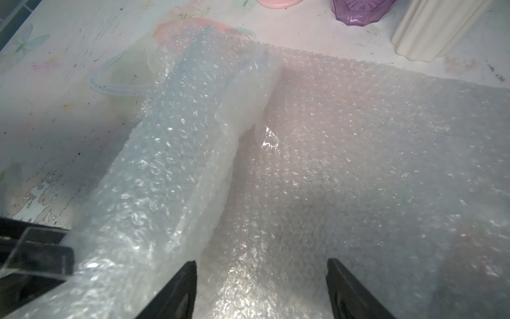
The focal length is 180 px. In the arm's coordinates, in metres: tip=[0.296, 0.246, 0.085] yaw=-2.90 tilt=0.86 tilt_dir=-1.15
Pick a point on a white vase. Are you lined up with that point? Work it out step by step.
White vase: at (436, 22)
Spot straight below the gripper: (273, 257)
Error right in the picture ~ 0.160 m
Error up in the picture ~ 0.190 m
Picture right, in the arm's axes = (cos(yaw), sin(yaw)) = (cos(-2.90), sin(-2.90)) = (-0.971, -0.239)
Picture up, in the arm's axes = (-sin(yaw), cos(yaw)) = (0.239, -0.971)
Move = error right * picture right + error up * picture up = 0.160 * (-0.971, -0.239) + 0.190 * (0.239, -0.971) = (-0.110, -0.223) m
Target = tip + move = (0.296, 0.246) + (-0.110, -0.223) = (0.186, 0.023) m
Length of the move = sqrt((-0.110)**2 + (-0.223)**2) = 0.249 m
Lined up (within 0.02 m)? 0.249 >= 0.02, so no
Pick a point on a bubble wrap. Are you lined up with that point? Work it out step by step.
Bubble wrap: at (144, 228)
Spot straight below the gripper: (273, 257)
Error right in the picture ~ -0.071 m
Error up in the picture ~ 0.017 m
Picture right, in the arm's axes = (cos(yaw), sin(yaw)) = (cos(-2.90), sin(-2.90)) = (-0.971, -0.239)
Picture up, in the arm's axes = (-sin(yaw), cos(yaw)) = (0.239, -0.971)
Move = error right * picture right + error up * picture up = -0.071 * (-0.971, -0.239) + 0.017 * (0.239, -0.971) = (0.073, 0.000) m
Target = tip + move = (0.296, 0.246) + (0.073, 0.000) = (0.369, 0.246) m
Length of the move = sqrt(0.073**2 + 0.000**2) = 0.073 m
Lined up (within 0.02 m)? 0.073 >= 0.02, so no
